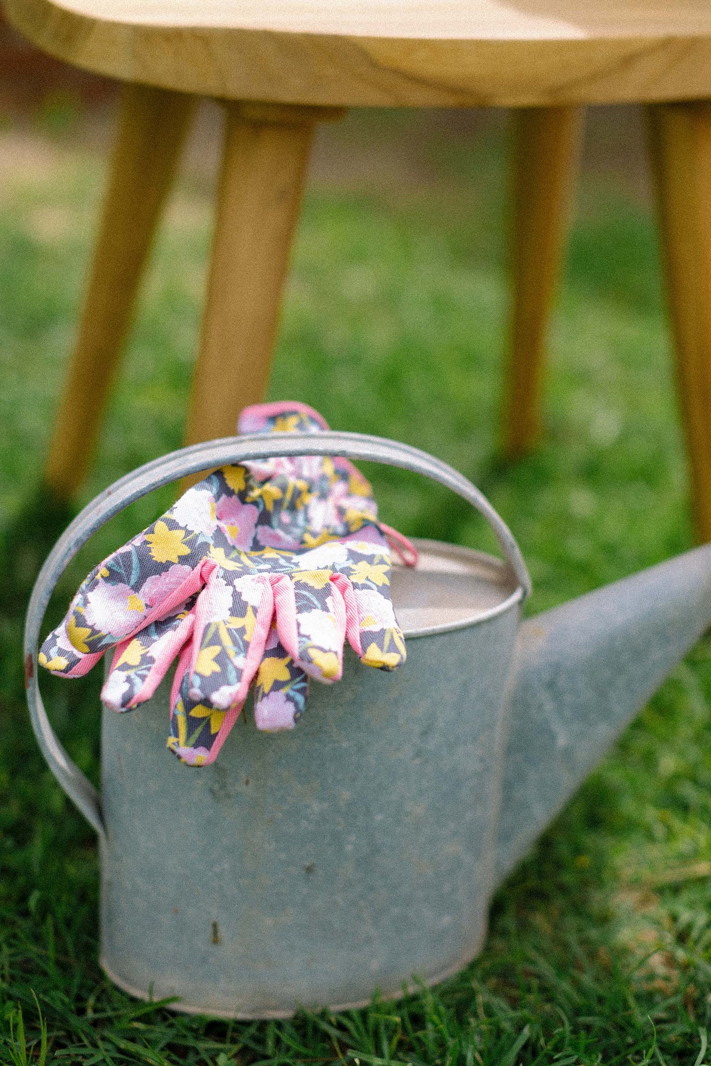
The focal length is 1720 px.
(1) distance camera the glove cuff seen at (x=281, y=418)
Solution: 108 centimeters
(2) distance camera the watering can body seen at (x=312, y=839)
Solution: 100 centimeters
(3) distance camera point (x=694, y=394)
Solution: 130 centimeters
(4) distance camera the curved metal bail handle seen at (x=199, y=465)
Solution: 96 centimeters
(5) distance camera the stool leg seen at (x=115, y=271)
Solution: 150 centimeters
(6) distance camera point (x=707, y=778)
Solution: 129 centimeters
